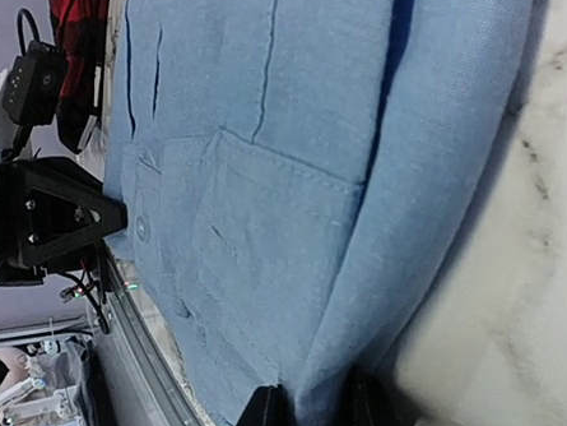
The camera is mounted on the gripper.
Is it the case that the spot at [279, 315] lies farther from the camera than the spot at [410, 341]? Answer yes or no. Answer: yes
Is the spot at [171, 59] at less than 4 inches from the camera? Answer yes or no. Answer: no
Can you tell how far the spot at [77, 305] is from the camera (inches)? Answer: 28.7 inches
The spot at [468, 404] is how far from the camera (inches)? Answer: 2.9 inches
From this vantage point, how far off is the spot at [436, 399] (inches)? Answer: 3.1 inches
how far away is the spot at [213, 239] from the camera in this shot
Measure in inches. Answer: 5.8 inches
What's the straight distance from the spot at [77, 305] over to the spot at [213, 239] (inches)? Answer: 27.6 inches
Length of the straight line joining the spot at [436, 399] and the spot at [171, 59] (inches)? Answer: 6.1 inches
